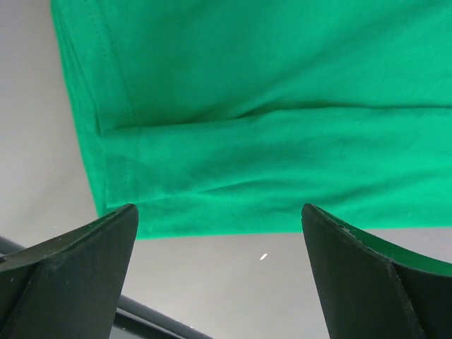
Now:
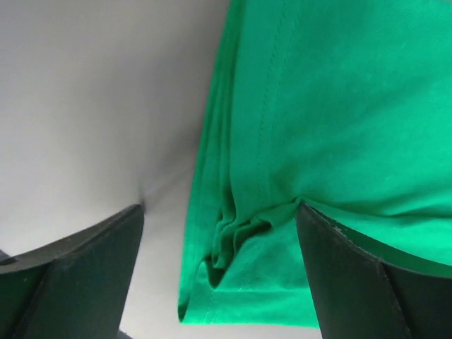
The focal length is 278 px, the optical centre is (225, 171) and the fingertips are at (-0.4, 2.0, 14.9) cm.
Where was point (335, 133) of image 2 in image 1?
[167, 47]
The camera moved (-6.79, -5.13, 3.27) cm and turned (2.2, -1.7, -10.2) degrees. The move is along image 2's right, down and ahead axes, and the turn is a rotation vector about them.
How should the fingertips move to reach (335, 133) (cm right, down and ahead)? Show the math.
In image 1: (167, 47)
Lens distortion: small
With the camera's turn undone = (167, 47) rotated by (-2.2, 1.7, 10.2) degrees = (198, 53)
Shift in x = 198 - 335 = -137 px
Pixels from centre = 198 - 225 = -27 px
Depth = (focal length · move right - pixels from centre · move ahead) / shift = (278 · (-6.79) - (-27) · 3.27) / (-137) = (-1887.62 - (-88.29)) / (-137) = -1799.33 / (-137) = 13.1 cm
Right of the camera = (x - centre x) · depth / focal length = (335 - 225) · 13.1 / 278 = 5.2 cm
Down from the camera = (y - centre y) · depth / focal length = (133 - 171) · 13.1 / 278 = -1.8 cm
From the fingertips = (right, down, depth) - fingertips = (5.2, -1.8, 13.1) - (-0.4, 2.0, 14.9) = (5.6, -3.8, -1.8) cm
Between the fingers? no
